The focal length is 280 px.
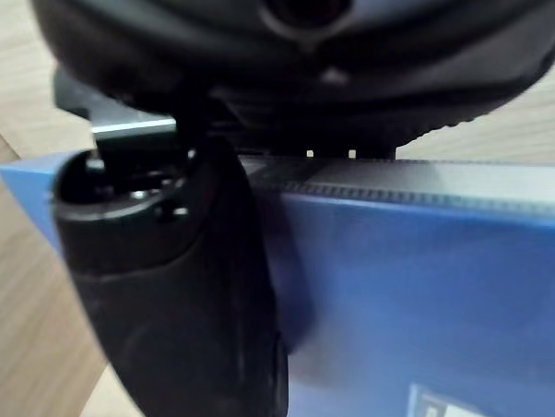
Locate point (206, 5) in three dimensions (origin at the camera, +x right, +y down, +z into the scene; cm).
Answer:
(-0.9, -2.6, 3.6)

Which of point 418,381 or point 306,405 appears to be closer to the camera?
point 418,381

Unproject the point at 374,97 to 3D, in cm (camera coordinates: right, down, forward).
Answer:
(1.8, -2.1, 5.1)

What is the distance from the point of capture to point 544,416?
6.6 centimetres

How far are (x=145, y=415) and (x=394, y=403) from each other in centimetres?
7.5

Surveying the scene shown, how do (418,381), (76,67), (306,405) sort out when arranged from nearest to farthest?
(76,67) → (418,381) → (306,405)

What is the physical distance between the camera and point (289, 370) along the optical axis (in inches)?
3.66

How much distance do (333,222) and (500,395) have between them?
6.8 cm

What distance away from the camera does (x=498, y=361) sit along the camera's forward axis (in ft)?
0.21

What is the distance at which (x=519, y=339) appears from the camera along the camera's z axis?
0.194ft

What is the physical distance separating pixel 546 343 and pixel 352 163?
60 mm

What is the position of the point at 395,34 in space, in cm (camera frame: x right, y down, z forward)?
(1.8, -2.6, 4.1)

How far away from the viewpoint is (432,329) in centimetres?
6.6

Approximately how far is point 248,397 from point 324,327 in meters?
0.03

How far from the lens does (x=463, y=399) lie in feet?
0.25

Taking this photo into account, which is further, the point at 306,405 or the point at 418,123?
the point at 306,405

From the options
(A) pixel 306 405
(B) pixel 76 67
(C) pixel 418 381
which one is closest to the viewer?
(B) pixel 76 67

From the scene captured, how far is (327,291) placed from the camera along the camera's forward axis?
0.236 feet

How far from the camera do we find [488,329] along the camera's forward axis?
0.06 metres

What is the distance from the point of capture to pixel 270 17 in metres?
0.04

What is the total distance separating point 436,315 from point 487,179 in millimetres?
33
